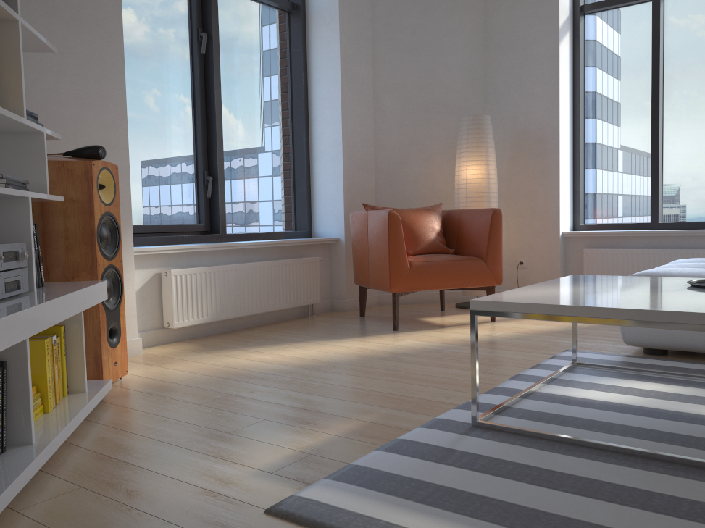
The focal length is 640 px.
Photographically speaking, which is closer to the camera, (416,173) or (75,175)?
(75,175)

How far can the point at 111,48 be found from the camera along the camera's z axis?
11.4 feet

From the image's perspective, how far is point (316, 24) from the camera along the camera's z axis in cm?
519

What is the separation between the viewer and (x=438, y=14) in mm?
5491

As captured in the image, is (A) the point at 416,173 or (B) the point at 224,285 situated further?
(A) the point at 416,173

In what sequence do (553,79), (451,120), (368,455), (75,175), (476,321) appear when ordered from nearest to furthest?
1. (368,455)
2. (476,321)
3. (75,175)
4. (553,79)
5. (451,120)

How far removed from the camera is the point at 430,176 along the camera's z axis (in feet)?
18.2

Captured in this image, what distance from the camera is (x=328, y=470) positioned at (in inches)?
73.0

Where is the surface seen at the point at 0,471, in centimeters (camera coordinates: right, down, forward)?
(-93, 55, 170)

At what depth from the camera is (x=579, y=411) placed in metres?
2.32

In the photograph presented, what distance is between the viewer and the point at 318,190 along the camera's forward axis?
529 centimetres

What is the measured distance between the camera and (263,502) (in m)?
1.65

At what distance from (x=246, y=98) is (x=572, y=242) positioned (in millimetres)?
2897

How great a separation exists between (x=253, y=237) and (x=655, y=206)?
3.20 meters

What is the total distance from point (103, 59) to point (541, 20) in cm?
351

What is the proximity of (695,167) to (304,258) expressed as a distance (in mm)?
3164

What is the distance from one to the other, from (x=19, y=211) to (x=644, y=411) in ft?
7.62

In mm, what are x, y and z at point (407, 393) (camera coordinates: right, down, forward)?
(229, 539, 2666)

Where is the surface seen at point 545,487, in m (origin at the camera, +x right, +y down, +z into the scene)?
(0.50, 0.58, 1.66)

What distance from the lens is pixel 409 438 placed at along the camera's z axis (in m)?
2.07

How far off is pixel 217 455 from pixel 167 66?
312 cm

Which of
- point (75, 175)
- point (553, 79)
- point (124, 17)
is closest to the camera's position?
point (75, 175)

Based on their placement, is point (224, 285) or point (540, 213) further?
point (540, 213)
